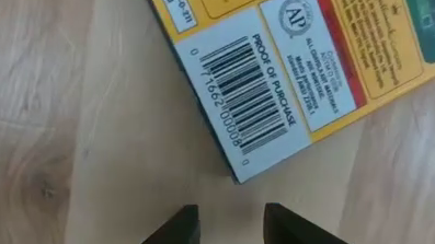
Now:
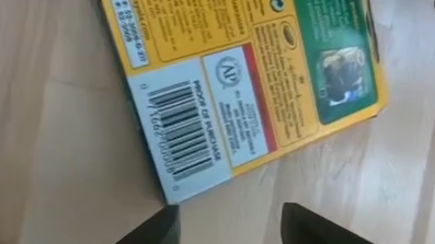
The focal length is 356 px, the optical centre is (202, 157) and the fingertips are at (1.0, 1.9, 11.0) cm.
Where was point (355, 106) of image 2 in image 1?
out of view
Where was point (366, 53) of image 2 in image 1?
out of view
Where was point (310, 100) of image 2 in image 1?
[409, 34]
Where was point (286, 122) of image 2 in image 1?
[377, 67]
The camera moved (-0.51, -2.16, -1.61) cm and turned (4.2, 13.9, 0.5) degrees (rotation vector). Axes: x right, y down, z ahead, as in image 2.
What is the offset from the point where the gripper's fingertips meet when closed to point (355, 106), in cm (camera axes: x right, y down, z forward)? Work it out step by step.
Match in image 1: out of view, so can't triangulate
Depth ≈ 13.9 cm
Right of the camera = (x - centre x) * depth / focal length = (355 - 202) * 13.9 / 356 = 6.0 cm
Down from the camera = (y - centre y) * depth / focal length = (106 - 157) * 13.9 / 356 = -2.0 cm
Offset = (right, down, depth) - fingertips = (6.0, -2.0, 13.9) - (1.0, 1.9, 11.0) = (5.0, -3.9, 2.9) cm
Is that point where the fingertips would close? no
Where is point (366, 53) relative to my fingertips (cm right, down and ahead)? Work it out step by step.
Match in image 1: out of view, so can't triangulate
Depth ≈ 13.8 cm
Right of the camera = (x - centre x) * depth / focal length = (366 - 202) * 13.8 / 356 = 6.4 cm
Down from the camera = (y - centre y) * depth / focal length = (53 - 157) * 13.8 / 356 = -4.0 cm
Offset = (right, down, depth) - fingertips = (6.4, -4.0, 13.8) - (1.0, 1.9, 11.0) = (5.4, -5.9, 2.8) cm
Is that point where the fingertips would close? no
